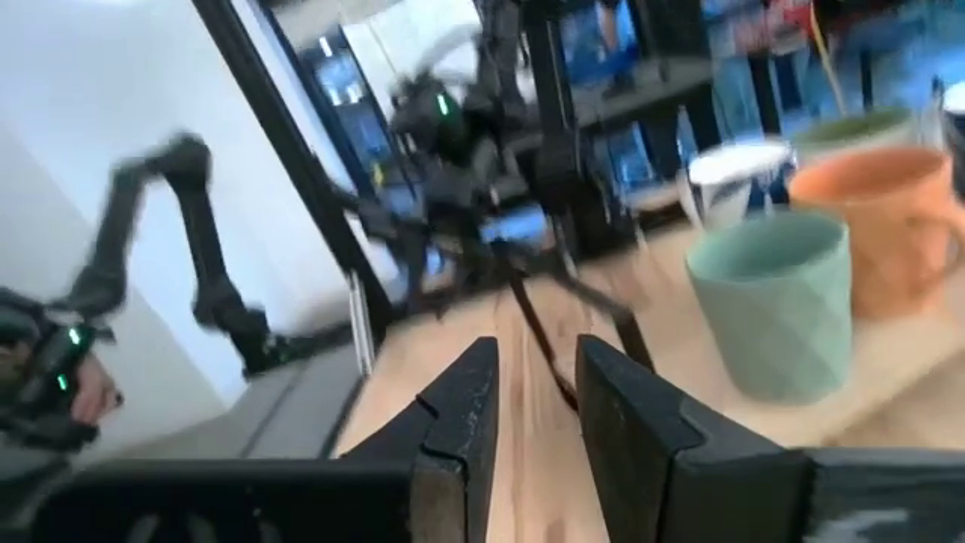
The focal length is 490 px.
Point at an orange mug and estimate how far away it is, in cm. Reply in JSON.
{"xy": [915, 210], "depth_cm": 29.4}
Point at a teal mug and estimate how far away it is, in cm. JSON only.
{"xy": [765, 311], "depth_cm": 27.8}
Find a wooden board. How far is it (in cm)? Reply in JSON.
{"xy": [545, 492], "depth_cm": 38.3}
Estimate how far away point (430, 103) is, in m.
0.472
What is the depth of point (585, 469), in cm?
38.7
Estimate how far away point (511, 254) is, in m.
0.476
